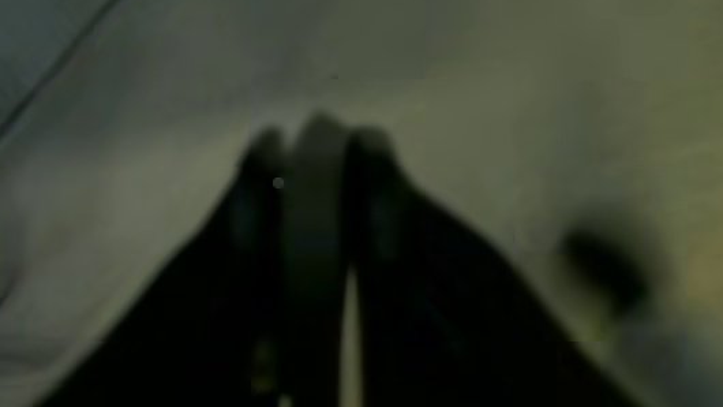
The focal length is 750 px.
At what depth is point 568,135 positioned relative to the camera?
300mm

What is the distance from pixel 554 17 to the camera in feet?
0.937

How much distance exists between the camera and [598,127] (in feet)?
0.982

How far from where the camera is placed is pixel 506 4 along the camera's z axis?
0.284 m

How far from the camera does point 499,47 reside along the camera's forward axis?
28.9 cm

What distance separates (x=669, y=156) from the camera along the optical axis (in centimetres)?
30.3
